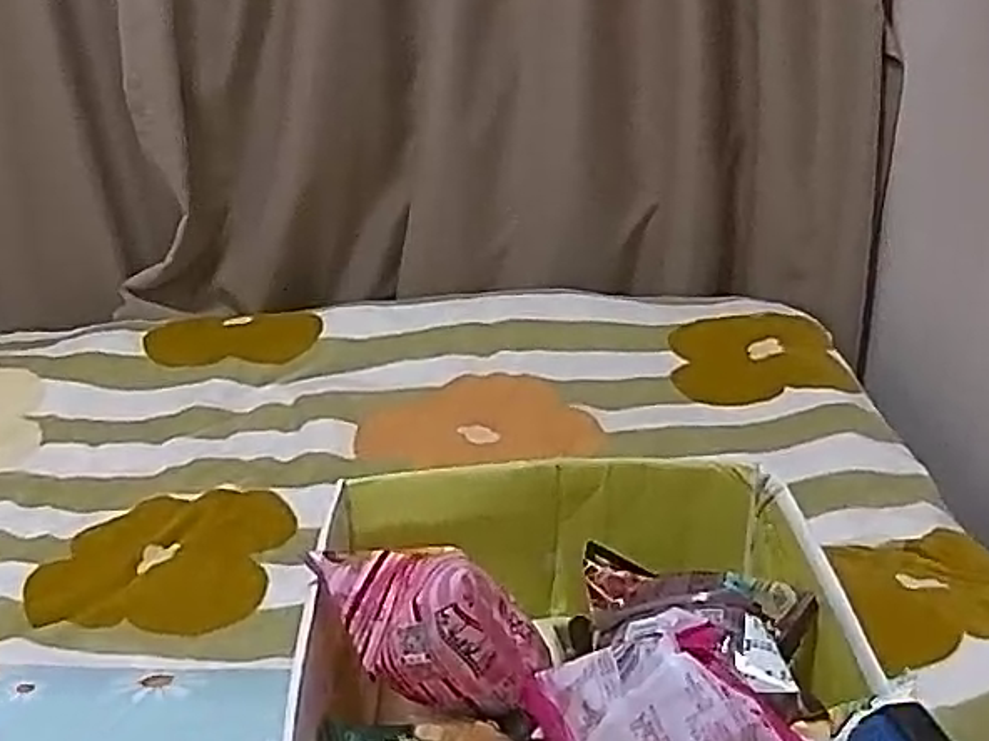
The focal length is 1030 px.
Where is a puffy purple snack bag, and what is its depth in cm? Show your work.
Position in the image: (435, 626)
Edges: (357, 553), (516, 712)
Apparent span = √((516 − 357)² + (712 − 553)²) = 225 px
Actual span ≈ 10.5 cm
Depth = focal length × actual span ÷ apparent span = 1030 × 10.5 ÷ 225 = 48.1 cm
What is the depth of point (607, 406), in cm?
125.0
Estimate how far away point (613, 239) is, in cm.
165.3
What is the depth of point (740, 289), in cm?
164.7
